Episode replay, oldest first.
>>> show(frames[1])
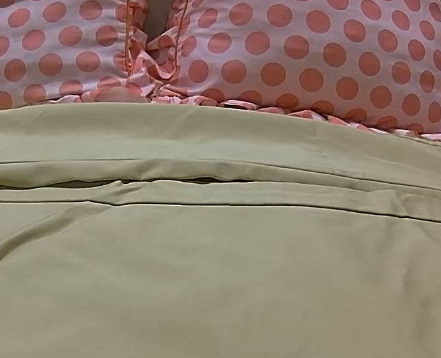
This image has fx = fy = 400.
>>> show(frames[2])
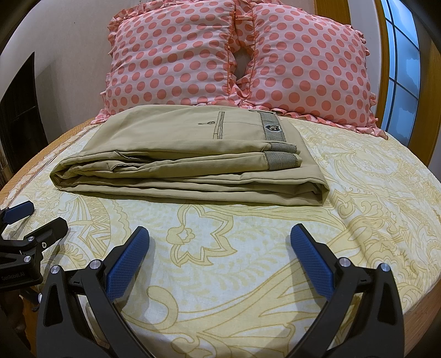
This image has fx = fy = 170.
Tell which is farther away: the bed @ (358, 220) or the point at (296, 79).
the point at (296, 79)
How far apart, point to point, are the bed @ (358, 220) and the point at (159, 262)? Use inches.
about 6 inches
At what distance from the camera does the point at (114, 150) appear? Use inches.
about 6 inches
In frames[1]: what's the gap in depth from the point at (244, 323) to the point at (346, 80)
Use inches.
about 13 inches
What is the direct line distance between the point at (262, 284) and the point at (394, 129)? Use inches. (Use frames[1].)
about 15 inches
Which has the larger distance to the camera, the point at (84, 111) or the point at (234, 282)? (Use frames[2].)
the point at (84, 111)
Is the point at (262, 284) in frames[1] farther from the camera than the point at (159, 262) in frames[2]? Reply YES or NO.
YES
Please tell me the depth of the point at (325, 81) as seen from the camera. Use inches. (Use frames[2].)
about 12 inches
